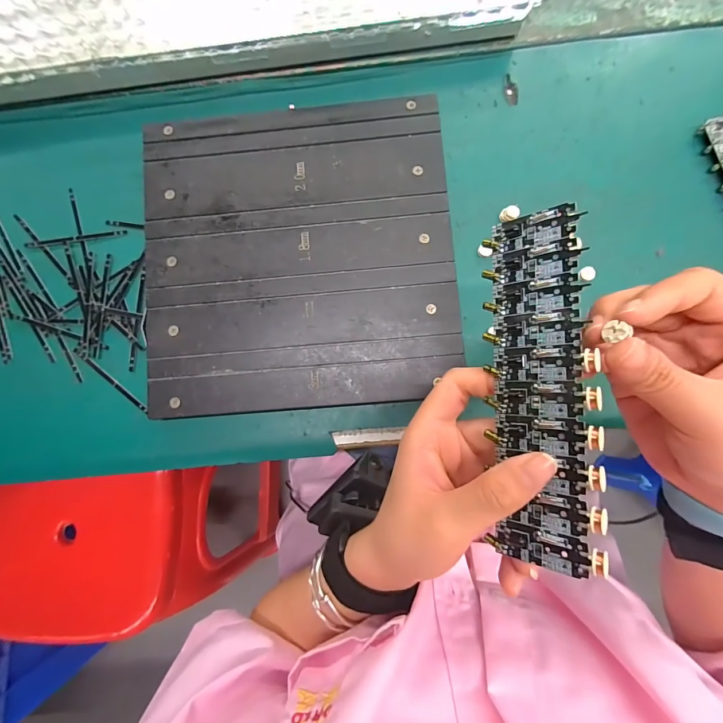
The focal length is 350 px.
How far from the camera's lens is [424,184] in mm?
262

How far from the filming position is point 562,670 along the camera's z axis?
182 mm

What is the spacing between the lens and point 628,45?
0.905 ft

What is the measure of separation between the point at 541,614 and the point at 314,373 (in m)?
0.21

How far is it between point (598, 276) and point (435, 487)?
0.678 ft

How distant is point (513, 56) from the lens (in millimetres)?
282

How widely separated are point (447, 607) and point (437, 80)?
0.39 metres

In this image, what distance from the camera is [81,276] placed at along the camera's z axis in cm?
27.6

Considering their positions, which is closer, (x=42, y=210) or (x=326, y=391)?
(x=326, y=391)

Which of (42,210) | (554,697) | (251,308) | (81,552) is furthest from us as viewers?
(81,552)

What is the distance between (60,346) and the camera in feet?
0.90

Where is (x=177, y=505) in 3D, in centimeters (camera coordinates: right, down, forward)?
(-27.7, 21.6, 52.9)

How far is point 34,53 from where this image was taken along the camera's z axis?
267 millimetres

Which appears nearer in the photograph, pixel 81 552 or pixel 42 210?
pixel 42 210

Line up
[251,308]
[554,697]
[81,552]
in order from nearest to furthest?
[554,697] → [251,308] → [81,552]

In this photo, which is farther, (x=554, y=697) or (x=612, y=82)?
(x=612, y=82)

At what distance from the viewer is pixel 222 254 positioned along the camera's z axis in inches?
10.30

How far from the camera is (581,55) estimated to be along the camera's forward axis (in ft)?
0.91

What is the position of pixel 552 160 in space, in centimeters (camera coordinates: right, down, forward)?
(14.9, -15.6, 27.3)

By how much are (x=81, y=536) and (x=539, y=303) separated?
665mm

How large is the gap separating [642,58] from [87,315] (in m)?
0.48

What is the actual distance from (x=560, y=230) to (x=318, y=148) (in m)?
0.19

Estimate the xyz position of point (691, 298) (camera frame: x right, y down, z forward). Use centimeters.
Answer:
(13.3, -2.5, 14.2)
